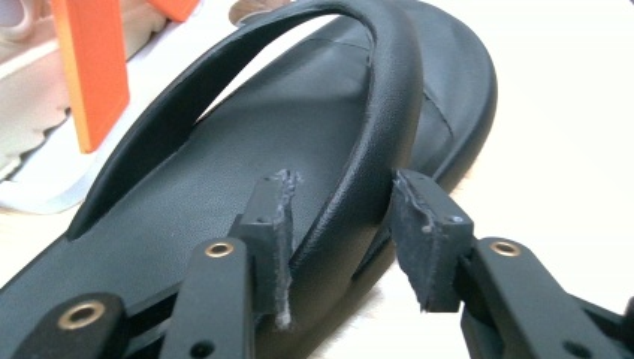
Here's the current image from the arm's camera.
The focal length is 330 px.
Estimate how far the black strap @ x=374, y=150 lies from the spot at x=506, y=210 in the physical scene.
approx. 3.6 inches
Seen from the camera, which is farther off, the spot at x=290, y=103 or the black strap @ x=374, y=150?
the spot at x=290, y=103
What is the true 3D distance from the spot at x=482, y=160 to the spot at x=407, y=186?
approx. 3.7 inches
Depth-wise, which is further back, the spot at x=407, y=186 or the spot at x=488, y=169?
the spot at x=488, y=169
Work out how far the spot at x=506, y=210 is from the camera's viewpoint.
approx. 5.7 inches
The spot at x=482, y=160 is less than 10 inches from camera, true? (Y/N)
Y
